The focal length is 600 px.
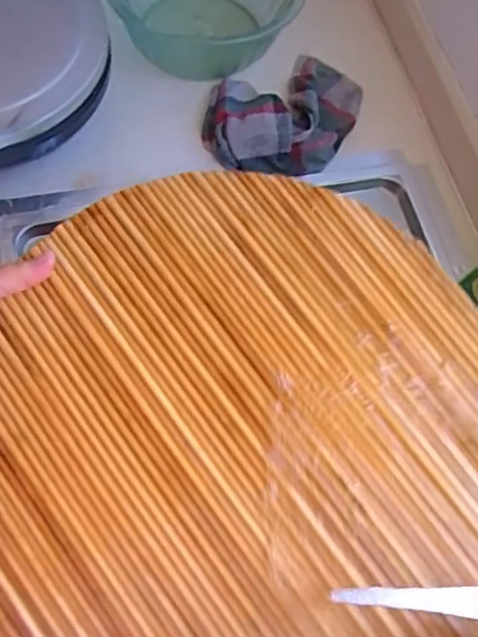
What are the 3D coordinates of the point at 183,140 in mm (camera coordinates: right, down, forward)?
(-67, -190, 674)

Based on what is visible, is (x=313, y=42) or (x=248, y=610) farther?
(x=313, y=42)

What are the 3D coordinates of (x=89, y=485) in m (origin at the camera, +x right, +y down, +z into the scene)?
(-0.110, 0.123, 0.417)

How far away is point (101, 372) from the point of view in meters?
0.436

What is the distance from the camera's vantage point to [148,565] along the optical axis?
16.04 inches

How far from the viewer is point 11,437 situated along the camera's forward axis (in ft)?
1.379

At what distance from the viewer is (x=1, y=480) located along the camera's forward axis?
1.355 ft

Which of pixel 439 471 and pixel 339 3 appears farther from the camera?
pixel 339 3

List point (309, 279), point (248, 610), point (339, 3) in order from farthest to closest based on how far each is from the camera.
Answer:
point (339, 3), point (309, 279), point (248, 610)

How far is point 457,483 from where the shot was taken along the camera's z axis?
0.438 meters

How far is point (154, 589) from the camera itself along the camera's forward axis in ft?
1.323

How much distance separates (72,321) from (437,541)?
30.7 centimetres

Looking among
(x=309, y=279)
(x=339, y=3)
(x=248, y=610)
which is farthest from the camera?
(x=339, y=3)

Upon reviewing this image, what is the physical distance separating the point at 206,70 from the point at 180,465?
1.577ft

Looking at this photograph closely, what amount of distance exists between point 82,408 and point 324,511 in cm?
18.9

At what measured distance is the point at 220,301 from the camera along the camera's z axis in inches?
18.33

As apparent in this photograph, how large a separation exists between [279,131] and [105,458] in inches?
16.10

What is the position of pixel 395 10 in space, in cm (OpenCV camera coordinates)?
(18.8, -38.1, 81.5)

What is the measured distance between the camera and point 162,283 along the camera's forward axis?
46.1cm

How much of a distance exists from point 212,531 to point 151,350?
0.456 ft

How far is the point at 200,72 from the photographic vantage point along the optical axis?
0.716m

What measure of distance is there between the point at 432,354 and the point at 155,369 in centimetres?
20.8
